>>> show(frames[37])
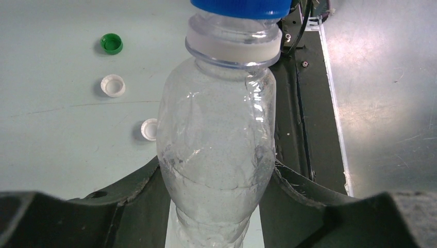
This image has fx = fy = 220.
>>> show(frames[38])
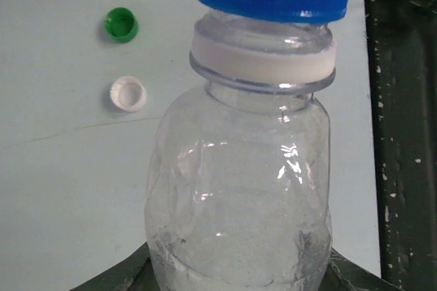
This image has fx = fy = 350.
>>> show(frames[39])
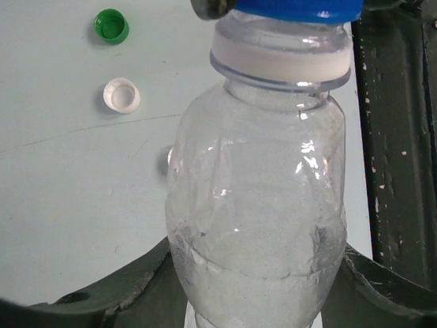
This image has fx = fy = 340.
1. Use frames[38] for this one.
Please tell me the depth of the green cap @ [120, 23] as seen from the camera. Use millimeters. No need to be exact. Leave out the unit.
336
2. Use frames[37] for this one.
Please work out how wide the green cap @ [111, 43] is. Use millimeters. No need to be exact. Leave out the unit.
34
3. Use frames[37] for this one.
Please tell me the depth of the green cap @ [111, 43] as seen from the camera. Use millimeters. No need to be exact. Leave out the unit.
337
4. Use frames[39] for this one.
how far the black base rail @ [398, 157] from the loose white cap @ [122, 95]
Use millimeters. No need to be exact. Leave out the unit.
269
